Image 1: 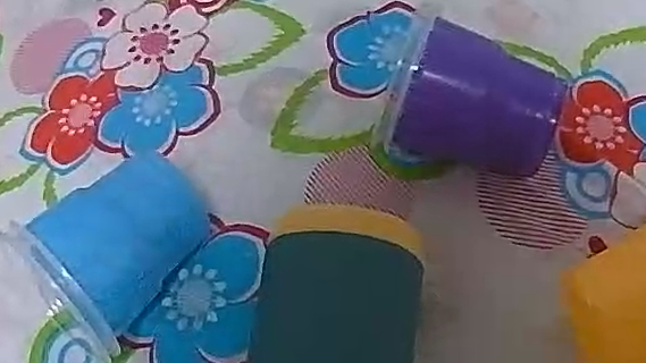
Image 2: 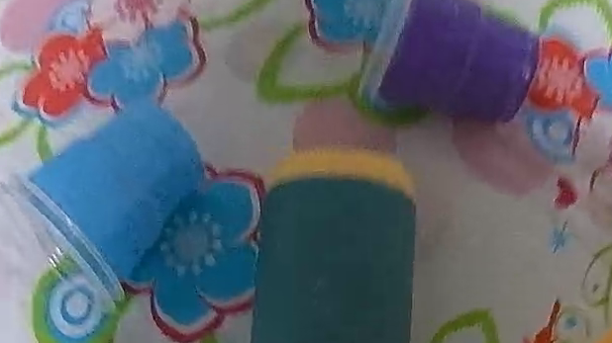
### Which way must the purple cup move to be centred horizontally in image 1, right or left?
Left

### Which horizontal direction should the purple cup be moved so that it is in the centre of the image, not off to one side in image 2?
Left

